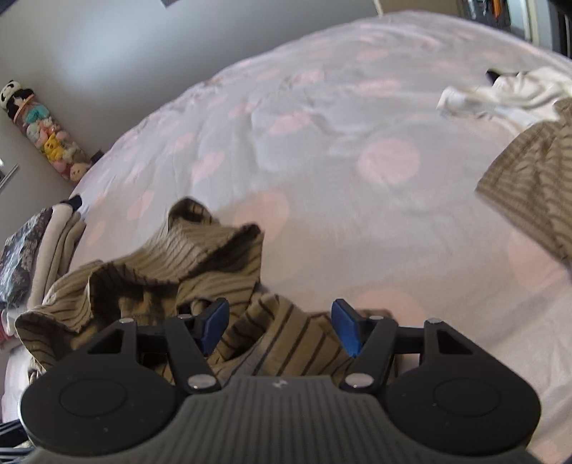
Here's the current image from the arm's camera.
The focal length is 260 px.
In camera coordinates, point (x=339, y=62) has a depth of 45.0 centimeters.
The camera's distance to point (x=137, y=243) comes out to 35.3 centimeters.
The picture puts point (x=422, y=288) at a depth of 16.3 centimeters.
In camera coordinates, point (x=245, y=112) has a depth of 46.1 centimeters.
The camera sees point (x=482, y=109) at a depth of 20.9 centimeters.
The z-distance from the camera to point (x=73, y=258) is 44.5 centimeters.
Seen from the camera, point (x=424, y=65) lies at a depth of 32.7 centimeters.
